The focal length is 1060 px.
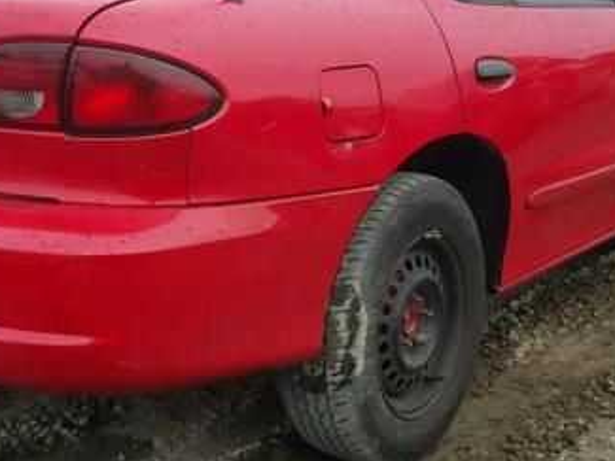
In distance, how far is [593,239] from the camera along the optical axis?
3380mm

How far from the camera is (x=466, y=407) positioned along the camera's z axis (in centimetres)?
298

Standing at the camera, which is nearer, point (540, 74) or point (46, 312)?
point (46, 312)

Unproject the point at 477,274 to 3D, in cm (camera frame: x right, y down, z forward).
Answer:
(43, 11, 272)

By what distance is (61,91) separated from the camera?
1.89 m

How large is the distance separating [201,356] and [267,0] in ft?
2.36

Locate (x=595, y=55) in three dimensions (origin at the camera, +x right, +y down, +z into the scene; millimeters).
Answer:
(824, -504, 3076)

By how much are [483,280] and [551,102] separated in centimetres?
53

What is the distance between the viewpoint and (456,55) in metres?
2.50

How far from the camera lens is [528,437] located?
9.17ft

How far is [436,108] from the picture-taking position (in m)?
2.41

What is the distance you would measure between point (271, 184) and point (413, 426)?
834 millimetres

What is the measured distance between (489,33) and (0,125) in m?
1.29

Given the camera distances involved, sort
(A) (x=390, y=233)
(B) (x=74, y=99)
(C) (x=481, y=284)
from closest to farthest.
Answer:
(B) (x=74, y=99)
(A) (x=390, y=233)
(C) (x=481, y=284)

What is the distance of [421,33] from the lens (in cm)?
242

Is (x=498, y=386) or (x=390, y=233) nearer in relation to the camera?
(x=390, y=233)

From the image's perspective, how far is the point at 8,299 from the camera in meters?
1.91

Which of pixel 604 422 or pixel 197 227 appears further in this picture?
pixel 604 422

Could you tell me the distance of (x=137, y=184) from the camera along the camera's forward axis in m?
1.92

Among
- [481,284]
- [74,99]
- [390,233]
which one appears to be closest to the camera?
[74,99]

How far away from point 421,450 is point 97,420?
86cm

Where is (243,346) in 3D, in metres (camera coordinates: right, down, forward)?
(-0.13, 0.23, 2.08)

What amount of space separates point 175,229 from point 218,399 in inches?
44.8
